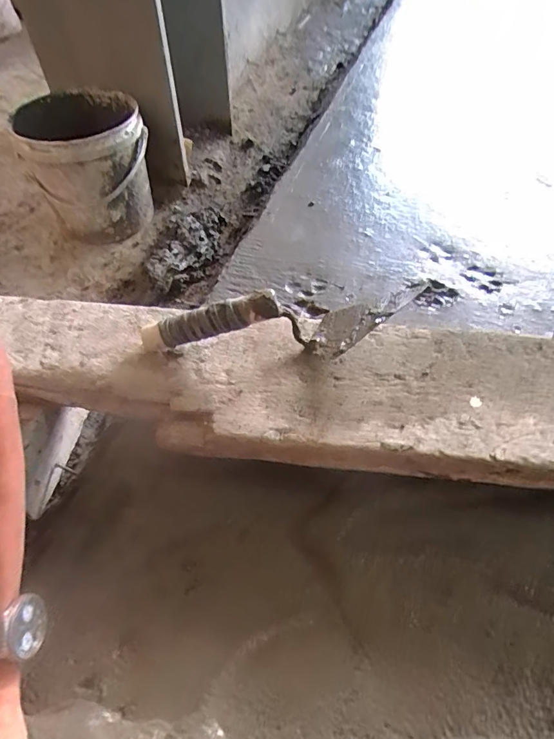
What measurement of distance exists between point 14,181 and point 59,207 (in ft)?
1.362

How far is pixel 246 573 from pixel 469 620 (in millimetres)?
196

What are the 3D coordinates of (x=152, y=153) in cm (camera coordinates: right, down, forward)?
(-25.5, -44.1, 89.9)

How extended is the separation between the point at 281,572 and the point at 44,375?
11.86 inches

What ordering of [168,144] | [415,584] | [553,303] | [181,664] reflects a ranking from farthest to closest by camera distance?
[168,144]
[553,303]
[415,584]
[181,664]

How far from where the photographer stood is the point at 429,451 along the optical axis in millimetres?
384

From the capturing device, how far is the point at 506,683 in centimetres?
34.8

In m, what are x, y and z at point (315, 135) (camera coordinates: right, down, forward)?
(0.089, -0.545, 1.021)

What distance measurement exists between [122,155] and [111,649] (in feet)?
2.358

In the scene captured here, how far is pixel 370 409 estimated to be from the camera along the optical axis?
41.0 centimetres

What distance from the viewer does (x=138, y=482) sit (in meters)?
0.458

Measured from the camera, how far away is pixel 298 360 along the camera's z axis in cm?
44.9

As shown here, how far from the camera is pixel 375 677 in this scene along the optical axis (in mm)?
349

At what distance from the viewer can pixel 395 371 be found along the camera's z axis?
440mm

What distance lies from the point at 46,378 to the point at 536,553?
0.499 m

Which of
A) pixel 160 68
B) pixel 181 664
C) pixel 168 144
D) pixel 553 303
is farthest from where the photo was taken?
pixel 168 144

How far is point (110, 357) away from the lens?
455 mm

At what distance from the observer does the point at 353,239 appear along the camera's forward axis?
2.367 feet

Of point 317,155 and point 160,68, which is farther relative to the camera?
point 317,155

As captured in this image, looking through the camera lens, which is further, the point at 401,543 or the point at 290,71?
the point at 290,71

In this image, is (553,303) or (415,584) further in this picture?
(553,303)

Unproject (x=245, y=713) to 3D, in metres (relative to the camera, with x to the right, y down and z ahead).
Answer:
(-0.024, 0.260, 0.332)

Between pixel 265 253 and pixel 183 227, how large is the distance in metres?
0.186
